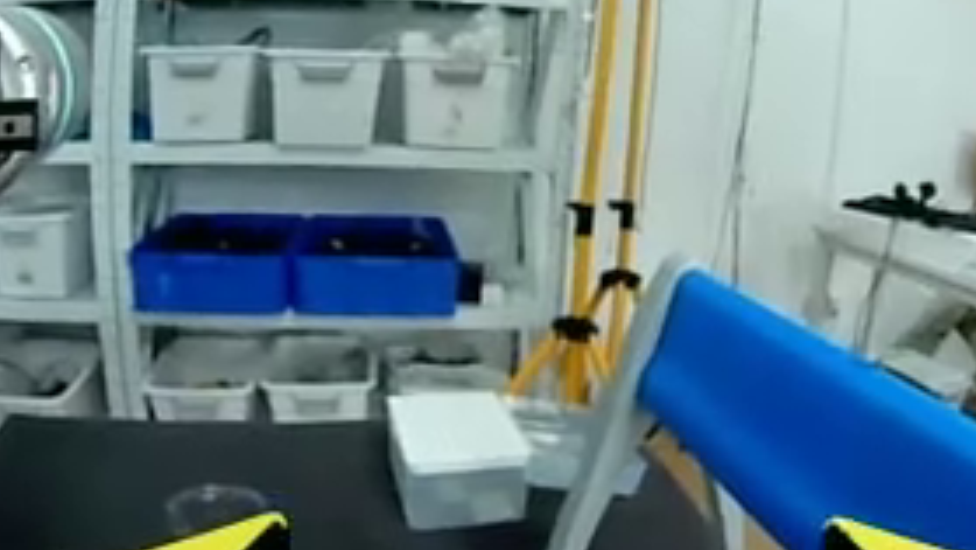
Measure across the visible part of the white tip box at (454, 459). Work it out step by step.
Actual size ≈ 11.0 cm
Endpoints: (392, 464), (528, 455)
Size in the image = √((528 − 392)² + (464 − 455)²) = 136 px
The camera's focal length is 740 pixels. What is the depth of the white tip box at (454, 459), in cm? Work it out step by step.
Depth = focal length × actual size / size in the image = 740 × 11.0 / 136 = 59.9 cm
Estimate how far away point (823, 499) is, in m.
0.22
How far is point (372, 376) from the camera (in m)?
1.96
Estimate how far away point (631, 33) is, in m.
2.36
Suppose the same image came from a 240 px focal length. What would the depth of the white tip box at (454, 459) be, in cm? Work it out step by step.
Depth = focal length × actual size / size in the image = 240 × 11.0 / 136 = 19.4 cm
